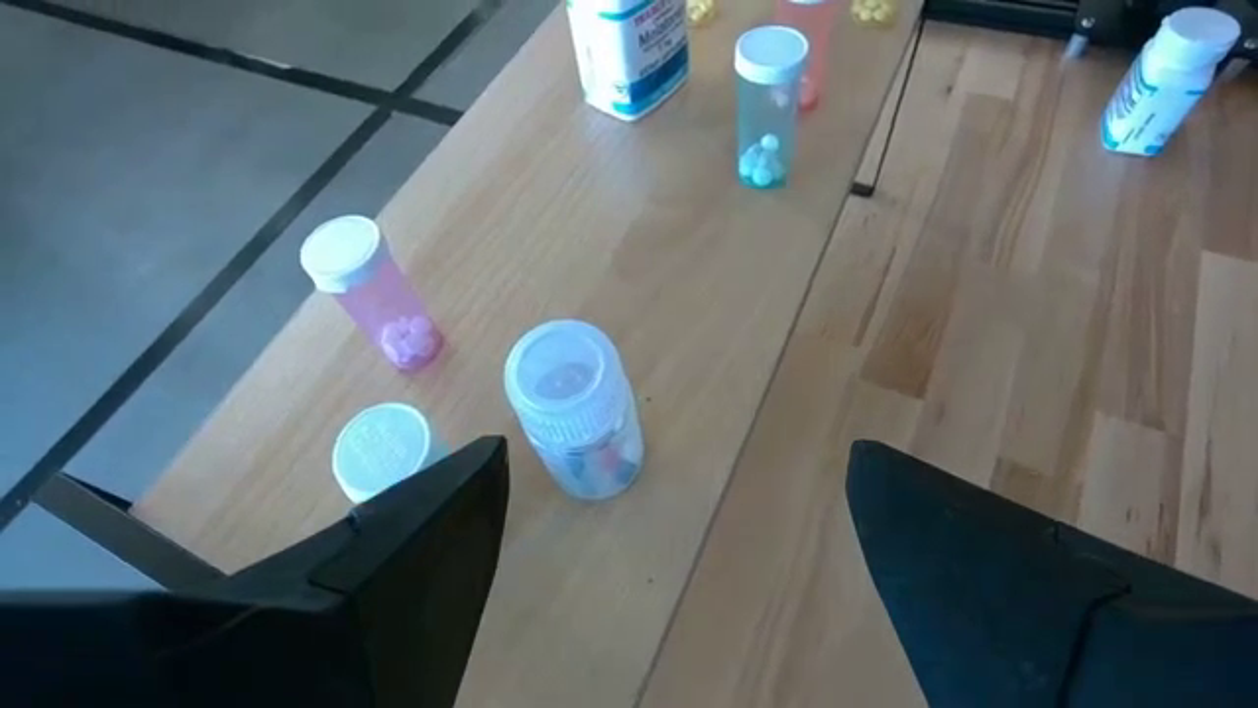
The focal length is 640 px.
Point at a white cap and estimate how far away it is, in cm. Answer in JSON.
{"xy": [771, 50], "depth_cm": 23.5}
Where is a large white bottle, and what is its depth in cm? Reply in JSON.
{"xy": [1168, 79], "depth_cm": 40.7}
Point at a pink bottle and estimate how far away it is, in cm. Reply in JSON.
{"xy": [350, 268], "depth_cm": 19.7}
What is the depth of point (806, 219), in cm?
26.6
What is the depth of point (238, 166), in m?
1.916
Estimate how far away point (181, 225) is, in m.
1.813
